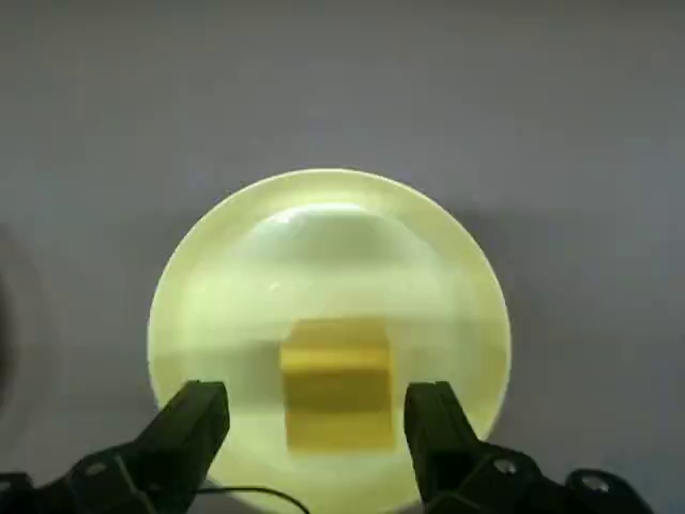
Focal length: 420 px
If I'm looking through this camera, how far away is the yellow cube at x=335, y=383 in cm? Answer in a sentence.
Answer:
Looking through the camera, the yellow cube at x=335, y=383 is about 17.4 centimetres away.
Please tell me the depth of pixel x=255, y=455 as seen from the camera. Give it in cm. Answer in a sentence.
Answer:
The estimated depth of pixel x=255, y=455 from the camera is 22.7 centimetres.
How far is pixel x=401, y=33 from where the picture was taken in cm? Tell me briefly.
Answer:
Pixel x=401, y=33 appears at a camera distance of 21.2 centimetres.
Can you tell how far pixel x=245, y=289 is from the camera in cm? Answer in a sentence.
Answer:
Relative to the camera, pixel x=245, y=289 sits at a depth of 22.3 centimetres.
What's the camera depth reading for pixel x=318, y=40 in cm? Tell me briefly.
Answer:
By my estimate, pixel x=318, y=40 is 21.3 centimetres from the camera.
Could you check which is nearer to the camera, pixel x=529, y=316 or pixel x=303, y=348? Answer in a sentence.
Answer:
Out of pixel x=529, y=316 and pixel x=303, y=348, closest to the camera is pixel x=303, y=348.
